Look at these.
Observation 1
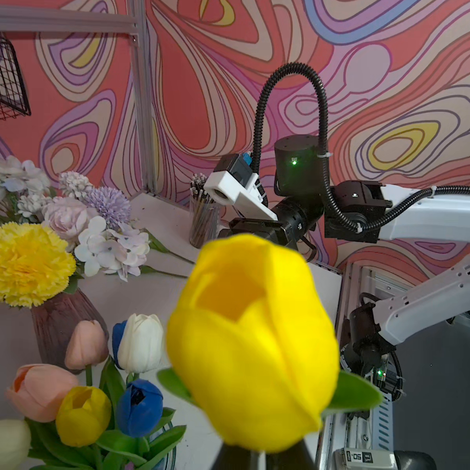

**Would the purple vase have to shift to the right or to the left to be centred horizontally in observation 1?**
Right.

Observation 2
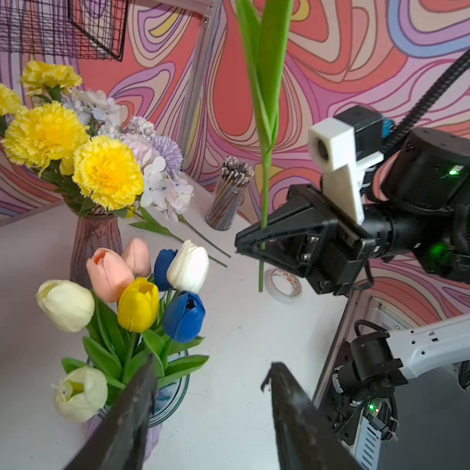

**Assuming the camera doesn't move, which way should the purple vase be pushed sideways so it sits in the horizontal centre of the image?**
Right.

